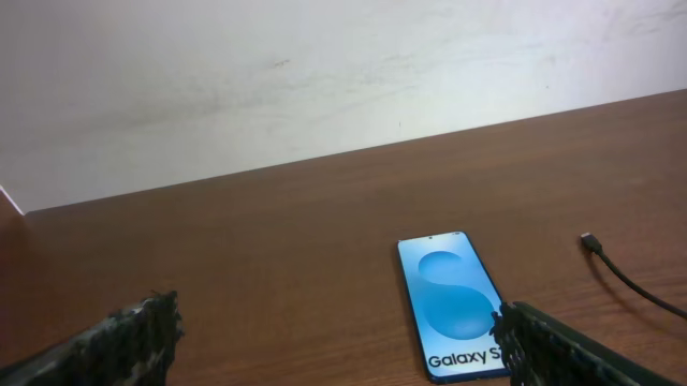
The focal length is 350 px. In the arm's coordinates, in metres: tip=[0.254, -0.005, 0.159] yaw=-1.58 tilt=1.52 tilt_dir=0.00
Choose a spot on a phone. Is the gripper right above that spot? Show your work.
Phone: pixel (454, 296)
Going straight down, the gripper lands: below the image
Gap right in the image ≈ 0.069 m
Gap up in the image ≈ 0.155 m
Image right, in the arm's axes = (cos(yaw), sin(yaw)) = (cos(-1.58), sin(-1.58)) = (-0.009, -1.000)
Image up, in the arm's axes = (-sin(yaw), cos(yaw)) = (1.000, -0.009)
Move = gap right * image right + gap up * image up = 0.069 * (-0.009, -1.000) + 0.155 * (1.000, -0.009) = (0.154, -0.070) m
New position = tip + move = (0.254, -0.005) + (0.154, -0.070) = (0.408, -0.075) m
Distance to move = sqrt(0.154^2 + (-0.070)^2) = 0.169 m
Lined up (within 0.02 m)? 0.169 >= 0.02, so no
